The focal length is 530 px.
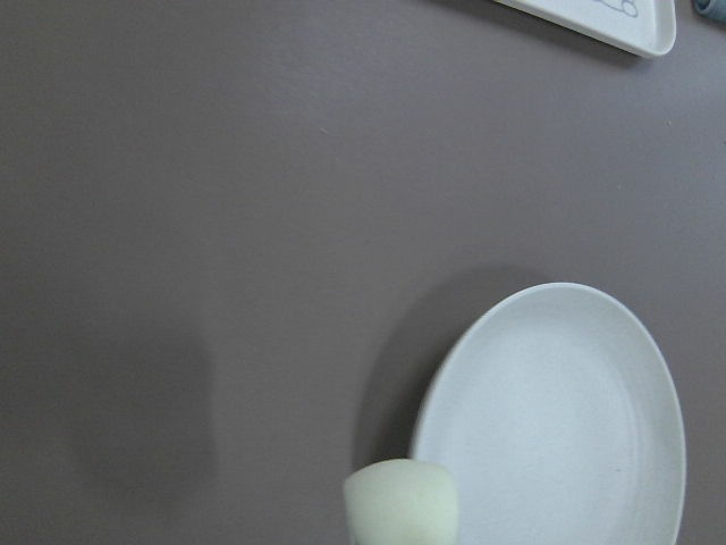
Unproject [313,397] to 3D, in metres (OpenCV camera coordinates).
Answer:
(-0.024, 0.058, 0.252)

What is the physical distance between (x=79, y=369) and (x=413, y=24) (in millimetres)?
250

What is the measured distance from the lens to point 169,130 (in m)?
0.235

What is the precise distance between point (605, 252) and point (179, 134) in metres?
0.281

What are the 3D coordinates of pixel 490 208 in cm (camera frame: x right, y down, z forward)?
(7.6, -4.0, 31.7)

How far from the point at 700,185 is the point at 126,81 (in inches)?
16.67

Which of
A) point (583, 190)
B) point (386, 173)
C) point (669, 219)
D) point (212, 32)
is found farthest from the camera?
point (669, 219)

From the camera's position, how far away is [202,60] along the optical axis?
0.806 feet

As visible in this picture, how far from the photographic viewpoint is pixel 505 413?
0.301 metres

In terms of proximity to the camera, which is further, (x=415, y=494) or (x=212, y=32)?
(x=212, y=32)

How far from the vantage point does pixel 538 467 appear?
310mm

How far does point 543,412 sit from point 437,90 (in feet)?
0.658

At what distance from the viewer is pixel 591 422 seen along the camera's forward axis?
334 millimetres

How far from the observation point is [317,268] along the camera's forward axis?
261 mm

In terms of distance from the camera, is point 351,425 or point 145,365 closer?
point 145,365

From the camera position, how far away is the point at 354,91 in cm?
28.2

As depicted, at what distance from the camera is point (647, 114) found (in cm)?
40.2

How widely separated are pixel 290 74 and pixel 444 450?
210mm

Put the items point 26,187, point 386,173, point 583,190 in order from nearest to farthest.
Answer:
point 26,187 < point 386,173 < point 583,190

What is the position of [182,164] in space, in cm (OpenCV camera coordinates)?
(-8.1, -5.0, 23.6)

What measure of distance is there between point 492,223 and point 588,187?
0.302ft

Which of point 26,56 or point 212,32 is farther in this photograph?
point 212,32

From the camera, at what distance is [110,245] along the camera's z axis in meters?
0.219
